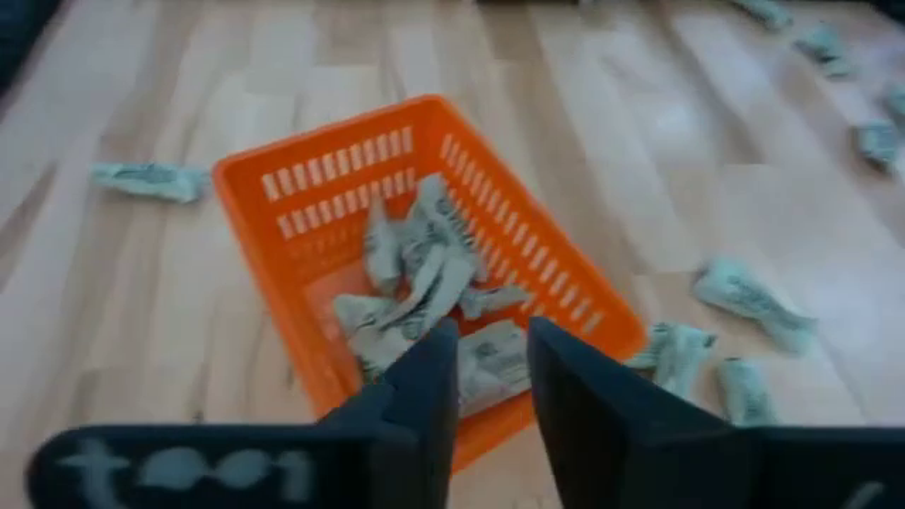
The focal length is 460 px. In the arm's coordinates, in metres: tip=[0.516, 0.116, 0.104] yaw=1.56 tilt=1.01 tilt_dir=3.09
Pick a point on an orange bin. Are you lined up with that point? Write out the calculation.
Orange bin: at (297, 184)
Going straight down, the gripper lands at: (466, 455)
Offset right in the picture ~ -0.081 m
Offset up in the picture ~ 0.106 m
Picture right, in the arm's axes = (cos(yaw), sin(yaw)) = (cos(1.56), sin(1.56)) = (0.011, 1.000)
Picture up, in the arm's axes = (-sin(yaw), cos(yaw)) = (-1.000, 0.011)
Move = offset right * picture right + offset up * picture up = -0.081 * (0.011, 1.000) + 0.106 * (-1.000, 0.011) = (-0.107, -0.080) m
Target = tip + move = (0.516, 0.116) + (-0.107, -0.080) = (0.409, 0.036) m
Distance to move = sqrt((-0.107)**2 + (-0.080)**2) = 0.134 m
Lined up (within 0.02 m)? 0.134 >= 0.02, so no
